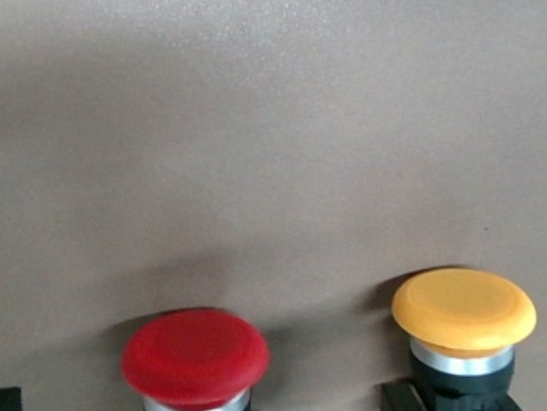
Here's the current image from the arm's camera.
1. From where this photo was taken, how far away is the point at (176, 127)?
Approximately 165 millimeters.
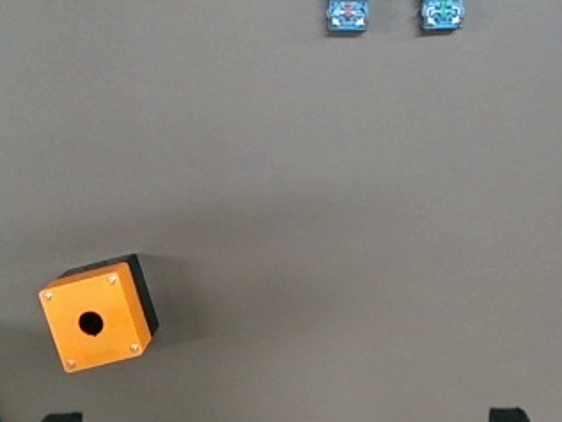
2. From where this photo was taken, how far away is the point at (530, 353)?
Approximately 657 millimeters.
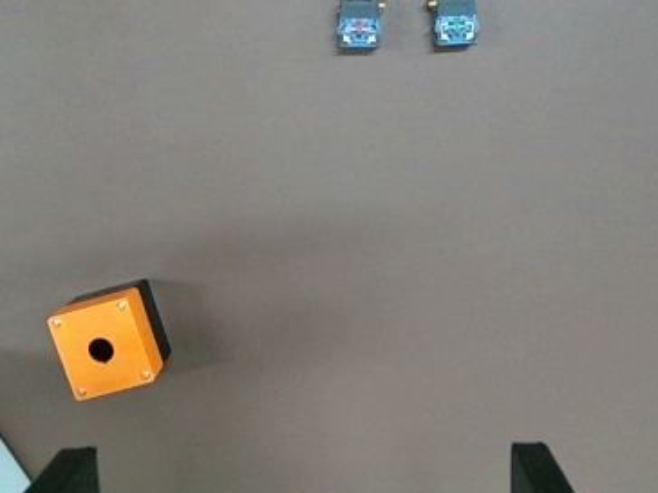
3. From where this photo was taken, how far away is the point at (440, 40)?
Approximately 576 millimeters.
